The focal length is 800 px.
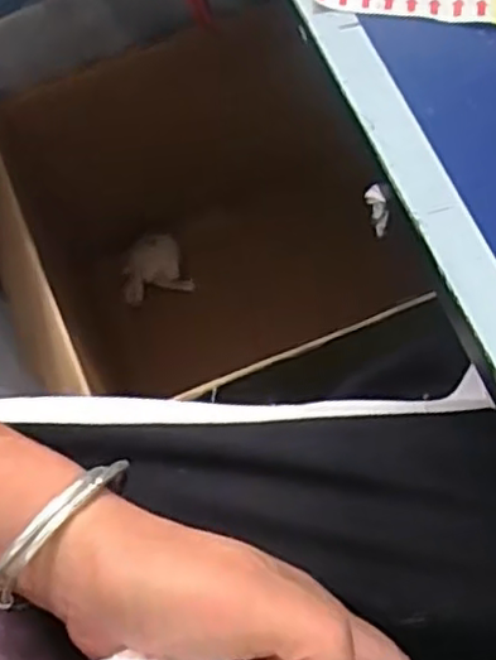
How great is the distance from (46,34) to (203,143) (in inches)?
6.95

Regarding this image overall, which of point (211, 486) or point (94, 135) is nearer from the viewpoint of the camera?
point (211, 486)

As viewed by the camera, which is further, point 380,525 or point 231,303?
point 231,303

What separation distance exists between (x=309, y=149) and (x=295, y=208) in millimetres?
77

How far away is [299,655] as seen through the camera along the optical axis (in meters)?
0.251

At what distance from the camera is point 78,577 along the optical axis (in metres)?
0.277

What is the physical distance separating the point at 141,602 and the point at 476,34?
24.4 centimetres

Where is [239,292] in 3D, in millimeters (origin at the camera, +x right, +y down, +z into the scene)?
(-9, -42, 869)

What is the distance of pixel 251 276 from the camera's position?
85.1 centimetres

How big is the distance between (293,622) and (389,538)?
0.086m

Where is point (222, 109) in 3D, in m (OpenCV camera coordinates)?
(-0.021, -0.187, 0.672)

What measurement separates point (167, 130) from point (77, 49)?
0.117 metres

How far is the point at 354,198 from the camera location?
75.7 centimetres

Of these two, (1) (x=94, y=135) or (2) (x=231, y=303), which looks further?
(2) (x=231, y=303)

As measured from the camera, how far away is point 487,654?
335mm

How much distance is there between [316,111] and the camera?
671 mm

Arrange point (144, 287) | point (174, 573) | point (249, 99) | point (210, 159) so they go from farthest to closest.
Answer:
1. point (144, 287)
2. point (210, 159)
3. point (249, 99)
4. point (174, 573)

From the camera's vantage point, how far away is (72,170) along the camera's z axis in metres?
0.713

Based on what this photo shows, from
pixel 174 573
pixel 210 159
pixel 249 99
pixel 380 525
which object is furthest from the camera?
pixel 210 159

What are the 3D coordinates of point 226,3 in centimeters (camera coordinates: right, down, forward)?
(-1.8, -27.0, 65.3)

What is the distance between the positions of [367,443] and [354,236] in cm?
47.4

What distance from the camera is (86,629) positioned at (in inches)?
11.46

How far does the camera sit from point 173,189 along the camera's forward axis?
758 millimetres
